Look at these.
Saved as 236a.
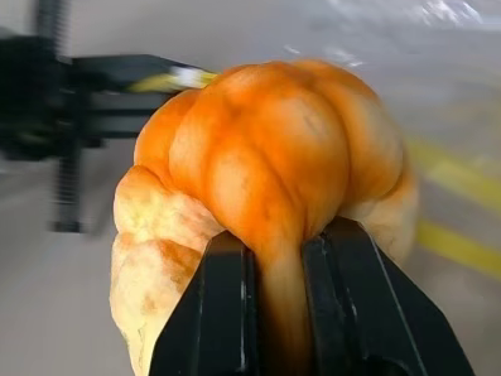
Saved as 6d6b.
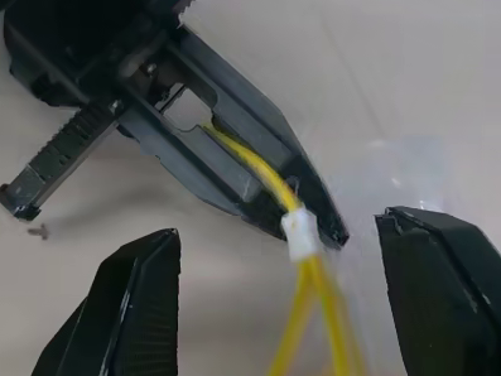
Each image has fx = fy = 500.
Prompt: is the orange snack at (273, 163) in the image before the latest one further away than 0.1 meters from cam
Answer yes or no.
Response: no

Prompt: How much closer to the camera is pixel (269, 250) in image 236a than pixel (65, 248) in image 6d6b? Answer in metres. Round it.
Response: 0.11 meters

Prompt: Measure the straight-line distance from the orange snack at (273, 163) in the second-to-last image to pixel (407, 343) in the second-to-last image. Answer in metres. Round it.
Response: ~0.03 meters

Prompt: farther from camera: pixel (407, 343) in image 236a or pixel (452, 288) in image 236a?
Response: pixel (452, 288) in image 236a

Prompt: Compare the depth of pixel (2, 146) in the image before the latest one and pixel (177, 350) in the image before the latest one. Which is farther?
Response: pixel (2, 146) in the image before the latest one

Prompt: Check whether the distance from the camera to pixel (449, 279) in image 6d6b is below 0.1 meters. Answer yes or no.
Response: yes

